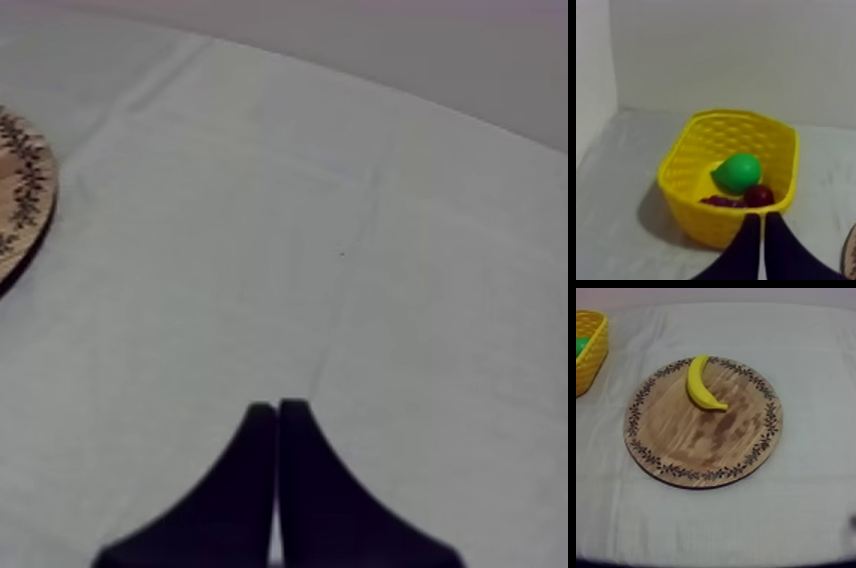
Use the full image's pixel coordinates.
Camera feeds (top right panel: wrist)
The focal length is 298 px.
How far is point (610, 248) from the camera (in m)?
0.404
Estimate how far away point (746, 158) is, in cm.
50.3
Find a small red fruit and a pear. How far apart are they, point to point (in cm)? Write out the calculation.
Small red fruit: at (759, 195), depth ≈ 45.6 cm
Pear: at (738, 172), depth ≈ 49.1 cm
Offset across the image ≈ 4.7 cm
Depth offset = 49.1 − 45.6 = 3.5 cm
Total distance = √(offset across the image² + depth offset²) = √(4.7² + 3.5²) = 5.9 cm
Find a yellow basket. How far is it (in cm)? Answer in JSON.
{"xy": [699, 216], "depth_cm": 35.9}
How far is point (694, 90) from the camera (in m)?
0.687
